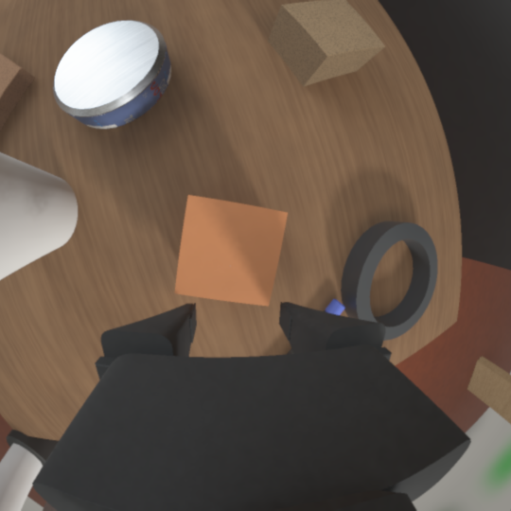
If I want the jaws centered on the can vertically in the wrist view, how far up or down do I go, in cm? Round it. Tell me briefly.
Roughly 15 centimetres up.
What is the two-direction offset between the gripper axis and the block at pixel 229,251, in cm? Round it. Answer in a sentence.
Move 1 centimetre left and 4 centimetres up to align with the block at pixel 229,251.
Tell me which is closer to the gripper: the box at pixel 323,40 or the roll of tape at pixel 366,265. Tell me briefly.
Looks like the roll of tape.
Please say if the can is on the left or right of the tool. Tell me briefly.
left
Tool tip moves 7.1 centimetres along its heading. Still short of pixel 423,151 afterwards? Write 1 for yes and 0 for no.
0
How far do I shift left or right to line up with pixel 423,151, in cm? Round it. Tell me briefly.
Roughly 19 centimetres right for pixel 423,151.
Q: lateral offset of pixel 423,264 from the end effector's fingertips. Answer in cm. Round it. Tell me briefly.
17 centimetres right to line up with pixel 423,264.
